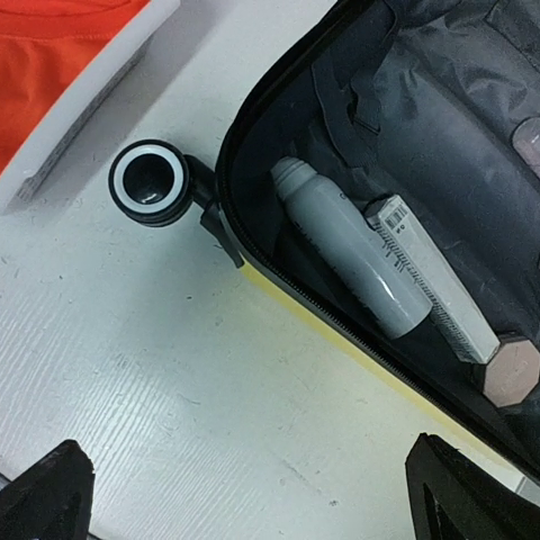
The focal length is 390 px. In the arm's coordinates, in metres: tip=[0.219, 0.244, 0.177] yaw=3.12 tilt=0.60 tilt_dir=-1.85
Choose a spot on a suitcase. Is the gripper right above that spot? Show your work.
Suitcase: pixel (404, 98)
Where the gripper would land: (207, 372)
Error right in the picture ≈ 0.178 m
Error up in the picture ≈ 0.237 m
Picture right, in the arm's axes = (cos(yaw), sin(yaw)) = (cos(3.12), sin(3.12)) = (-1.000, 0.022)
Picture up, in the arm's axes = (-sin(yaw), cos(yaw)) = (-0.022, -1.000)
Move = error right × picture right + error up × picture up = 0.178 × (-1.000, 0.022) + 0.237 × (-0.022, -1.000) = (-0.183, -0.233) m
New position = tip + move = (0.219, 0.244) + (-0.183, -0.233) = (0.036, 0.011) m
Distance to move = √((-0.183)² + (-0.233)²) = 0.296 m
Lined up (within 0.02 m)? 0.296 ≥ 0.02, so no
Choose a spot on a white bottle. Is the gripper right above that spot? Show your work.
White bottle: pixel (333, 225)
Where the gripper would land: (207, 372)
Error right in the picture ≈ 0.083 m
Error up in the picture ≈ 0.102 m
Picture right, in the arm's axes = (cos(yaw), sin(yaw)) = (cos(3.12), sin(3.12)) = (-1.000, 0.022)
Picture up, in the arm's axes = (-sin(yaw), cos(yaw)) = (-0.022, -1.000)
Move = error right × picture right + error up × picture up = 0.083 × (-1.000, 0.022) + 0.102 × (-0.022, -1.000) = (-0.085, -0.100) m
New position = tip + move = (0.219, 0.244) + (-0.085, -0.100) = (0.134, 0.144) m
Distance to move = √((-0.085)² + (-0.100)²) = 0.131 m
Lined up (within 0.02 m)? 0.131 ≥ 0.02, so no
